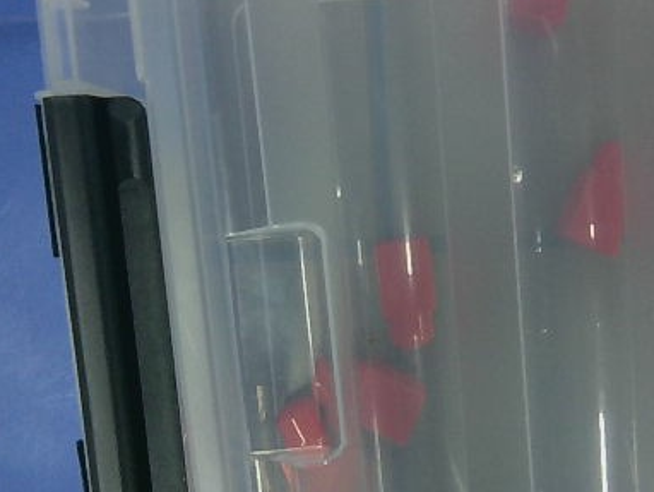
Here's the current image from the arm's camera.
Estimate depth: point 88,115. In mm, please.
Approximately 268 millimeters.
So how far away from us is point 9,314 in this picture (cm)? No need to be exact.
Approximately 45 centimeters.
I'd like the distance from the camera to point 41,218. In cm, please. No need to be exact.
Approximately 44 centimeters.
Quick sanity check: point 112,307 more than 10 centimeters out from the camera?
Yes.
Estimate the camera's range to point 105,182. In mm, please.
Approximately 271 millimeters.
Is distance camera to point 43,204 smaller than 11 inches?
No.
